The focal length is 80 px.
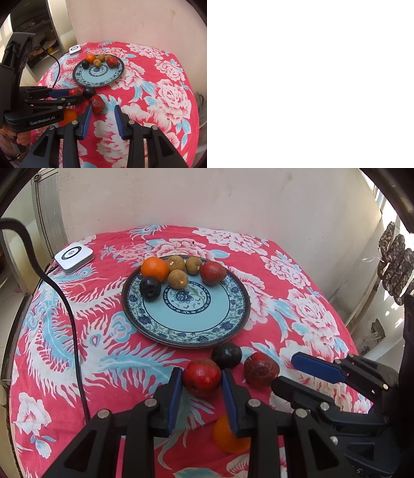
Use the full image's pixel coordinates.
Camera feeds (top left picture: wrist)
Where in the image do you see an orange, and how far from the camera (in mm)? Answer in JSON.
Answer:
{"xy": [69, 116], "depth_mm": 131}

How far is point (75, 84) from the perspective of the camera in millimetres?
208

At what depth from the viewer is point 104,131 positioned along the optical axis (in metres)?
0.126

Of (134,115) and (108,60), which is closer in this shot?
(134,115)

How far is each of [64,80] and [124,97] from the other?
0.595 feet

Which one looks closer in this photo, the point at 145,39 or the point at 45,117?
the point at 45,117

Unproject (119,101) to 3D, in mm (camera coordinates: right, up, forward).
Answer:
(33, -30, 158)

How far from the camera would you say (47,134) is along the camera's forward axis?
2.03 inches

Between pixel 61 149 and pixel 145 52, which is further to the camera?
pixel 145 52

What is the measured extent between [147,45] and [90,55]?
279mm

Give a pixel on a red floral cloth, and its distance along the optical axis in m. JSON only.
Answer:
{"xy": [155, 90], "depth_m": 0.160}

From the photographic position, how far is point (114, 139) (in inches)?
4.50

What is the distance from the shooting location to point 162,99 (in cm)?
14.1

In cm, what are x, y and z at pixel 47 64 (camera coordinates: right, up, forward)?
(-141.6, 58.2, 159.3)

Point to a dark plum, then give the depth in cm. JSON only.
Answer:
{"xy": [89, 92], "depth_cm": 15.6}

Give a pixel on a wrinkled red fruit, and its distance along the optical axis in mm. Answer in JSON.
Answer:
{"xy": [96, 104], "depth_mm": 134}

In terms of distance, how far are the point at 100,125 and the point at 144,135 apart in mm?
87

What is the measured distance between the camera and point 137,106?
0.472 feet

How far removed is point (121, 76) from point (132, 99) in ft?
0.238

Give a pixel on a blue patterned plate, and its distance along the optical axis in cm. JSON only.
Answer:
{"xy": [102, 77], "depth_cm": 20.6}

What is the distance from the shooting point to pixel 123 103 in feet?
0.508

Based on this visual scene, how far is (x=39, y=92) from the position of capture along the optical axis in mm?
120
